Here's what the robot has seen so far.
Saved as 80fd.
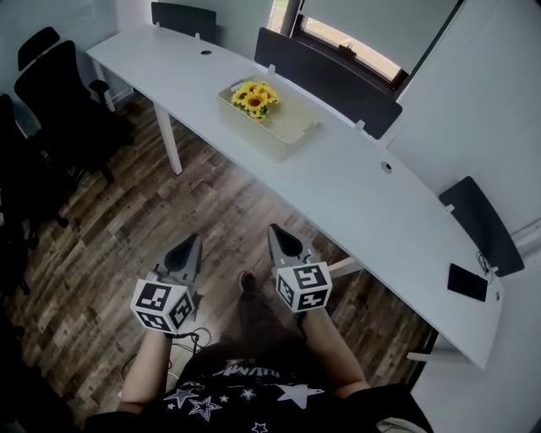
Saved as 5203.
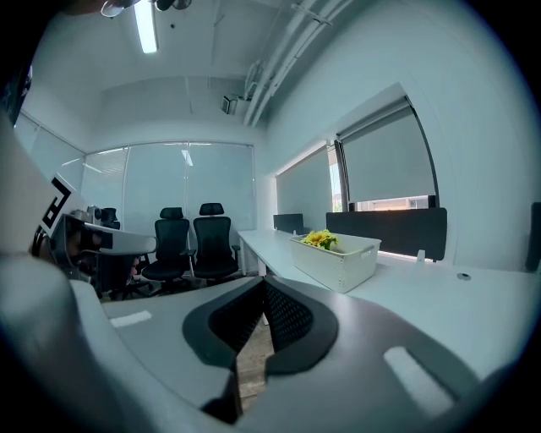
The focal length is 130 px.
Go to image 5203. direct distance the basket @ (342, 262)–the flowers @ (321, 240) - 19 centimetres.
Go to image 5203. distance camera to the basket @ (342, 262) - 33 centimetres.
